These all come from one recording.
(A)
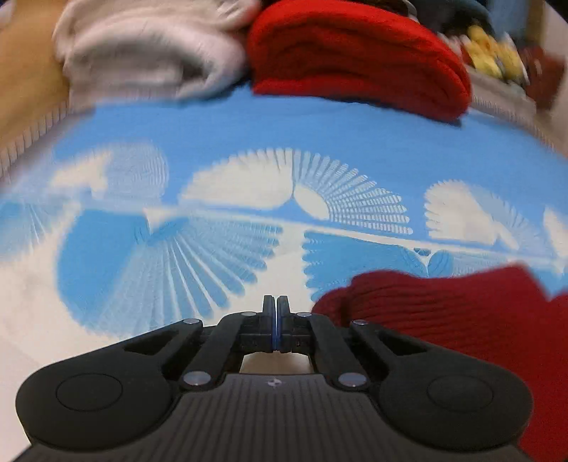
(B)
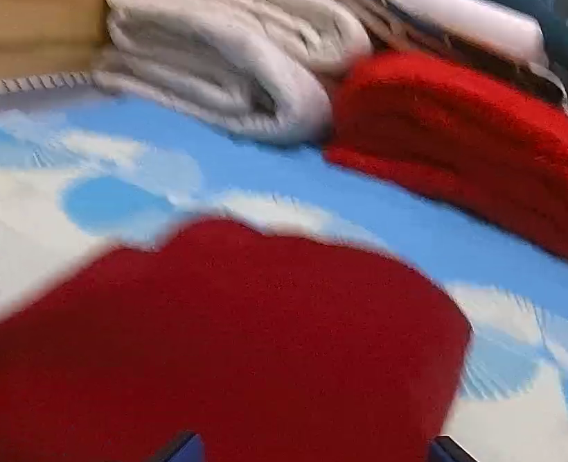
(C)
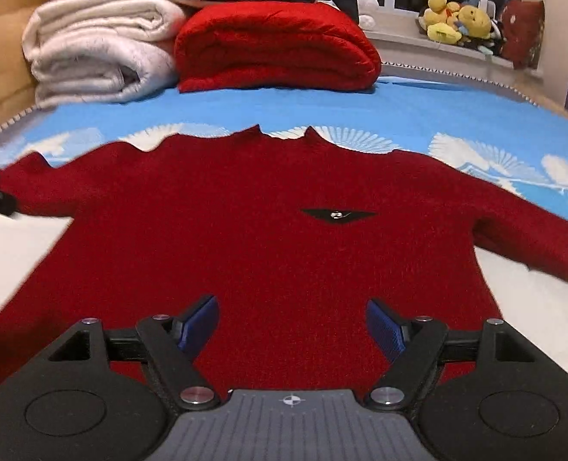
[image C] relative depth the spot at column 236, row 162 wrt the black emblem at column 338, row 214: 0.082 metres
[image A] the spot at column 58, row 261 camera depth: 0.216 metres
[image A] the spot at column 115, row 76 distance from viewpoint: 0.452 metres
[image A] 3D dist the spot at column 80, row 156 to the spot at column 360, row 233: 0.462 metres
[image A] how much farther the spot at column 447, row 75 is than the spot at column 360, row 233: 0.128 metres
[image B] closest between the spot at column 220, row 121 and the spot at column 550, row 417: the spot at column 550, row 417
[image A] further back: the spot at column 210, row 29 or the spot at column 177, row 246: the spot at column 210, row 29
